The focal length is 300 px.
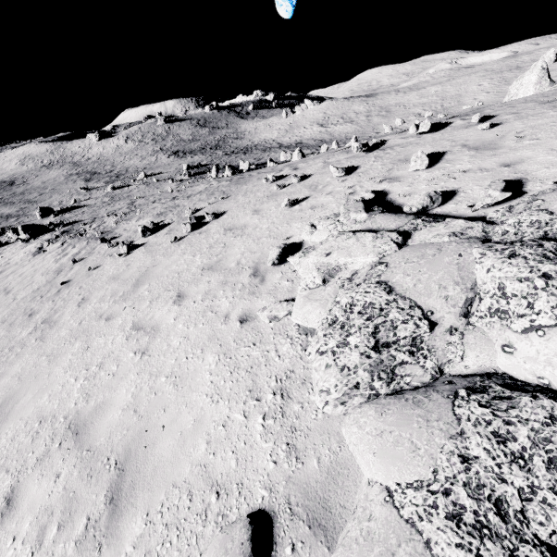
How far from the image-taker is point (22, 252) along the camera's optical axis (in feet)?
61.3

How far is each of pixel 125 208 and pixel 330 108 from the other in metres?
66.5

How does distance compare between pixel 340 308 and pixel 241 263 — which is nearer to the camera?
pixel 340 308

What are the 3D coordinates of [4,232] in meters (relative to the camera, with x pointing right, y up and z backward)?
(-27.48, 4.59, -29.39)

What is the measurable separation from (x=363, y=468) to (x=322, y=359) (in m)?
1.18

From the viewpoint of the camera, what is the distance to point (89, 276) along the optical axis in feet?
35.2

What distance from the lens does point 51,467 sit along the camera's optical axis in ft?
14.4

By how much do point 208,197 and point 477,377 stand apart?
14.0m

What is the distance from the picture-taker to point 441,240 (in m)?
4.27

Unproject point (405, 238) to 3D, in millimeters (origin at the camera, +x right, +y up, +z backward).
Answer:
(1990, 632, -4665)

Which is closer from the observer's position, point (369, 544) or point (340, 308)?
point (369, 544)

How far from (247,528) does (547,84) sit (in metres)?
28.9

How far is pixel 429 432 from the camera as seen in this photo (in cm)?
260

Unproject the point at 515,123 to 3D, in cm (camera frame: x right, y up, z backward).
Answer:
(585, 382, -738)

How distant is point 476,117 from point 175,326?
9707 millimetres

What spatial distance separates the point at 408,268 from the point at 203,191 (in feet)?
54.9

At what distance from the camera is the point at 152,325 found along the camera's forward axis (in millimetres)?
6326

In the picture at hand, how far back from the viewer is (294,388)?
3797mm

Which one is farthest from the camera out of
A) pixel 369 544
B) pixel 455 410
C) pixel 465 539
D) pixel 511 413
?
pixel 455 410

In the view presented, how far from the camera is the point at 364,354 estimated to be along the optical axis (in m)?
3.33

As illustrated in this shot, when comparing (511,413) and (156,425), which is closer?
(511,413)

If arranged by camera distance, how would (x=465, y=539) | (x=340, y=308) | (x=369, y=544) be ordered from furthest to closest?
(x=340, y=308), (x=369, y=544), (x=465, y=539)

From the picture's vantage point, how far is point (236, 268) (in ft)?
22.7
